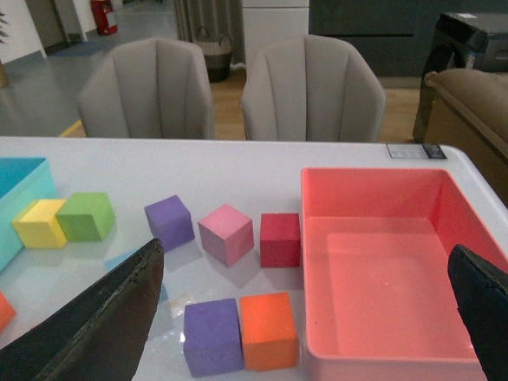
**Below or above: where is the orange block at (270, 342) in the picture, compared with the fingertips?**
below

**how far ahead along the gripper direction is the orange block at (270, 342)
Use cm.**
16.2 centimetres

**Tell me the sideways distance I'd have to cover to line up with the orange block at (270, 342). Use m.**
0.016 metres left

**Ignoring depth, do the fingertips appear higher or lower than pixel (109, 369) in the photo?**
higher

